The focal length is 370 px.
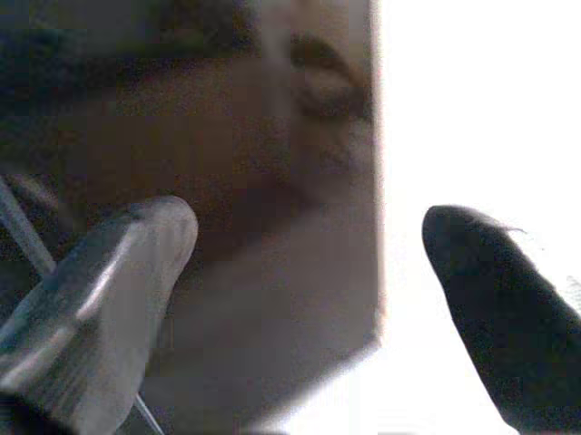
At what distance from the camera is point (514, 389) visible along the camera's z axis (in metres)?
0.068

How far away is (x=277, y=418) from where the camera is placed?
92.4cm

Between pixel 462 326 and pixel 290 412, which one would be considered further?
pixel 290 412

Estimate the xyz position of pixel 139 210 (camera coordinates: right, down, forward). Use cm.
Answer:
(-3.3, -0.1, 8.0)

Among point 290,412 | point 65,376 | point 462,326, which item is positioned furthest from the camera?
point 290,412

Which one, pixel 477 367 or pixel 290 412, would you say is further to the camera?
pixel 290 412

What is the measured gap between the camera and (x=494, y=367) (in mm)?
72

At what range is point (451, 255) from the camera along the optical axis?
88 millimetres

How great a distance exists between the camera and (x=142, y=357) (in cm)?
7.3

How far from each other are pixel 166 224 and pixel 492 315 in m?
0.072

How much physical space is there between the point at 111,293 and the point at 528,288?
0.234ft

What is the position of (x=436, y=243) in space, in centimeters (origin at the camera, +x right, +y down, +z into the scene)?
(3.8, 0.8, 9.6)

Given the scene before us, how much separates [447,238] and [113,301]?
0.244ft

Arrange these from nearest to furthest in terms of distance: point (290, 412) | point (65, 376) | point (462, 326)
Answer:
point (65, 376)
point (462, 326)
point (290, 412)

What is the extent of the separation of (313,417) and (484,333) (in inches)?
37.54

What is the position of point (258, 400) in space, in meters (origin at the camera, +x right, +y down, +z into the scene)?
(-0.076, 0.443, 0.873)

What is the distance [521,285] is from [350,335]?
37.18 inches

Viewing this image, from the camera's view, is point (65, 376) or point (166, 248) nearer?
point (65, 376)

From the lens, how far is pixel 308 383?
94.4 centimetres

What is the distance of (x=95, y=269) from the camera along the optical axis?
0.206 ft

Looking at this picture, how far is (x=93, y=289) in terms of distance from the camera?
0.060m

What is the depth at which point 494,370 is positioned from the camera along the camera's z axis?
0.072 metres

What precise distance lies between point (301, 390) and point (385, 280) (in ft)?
1.158
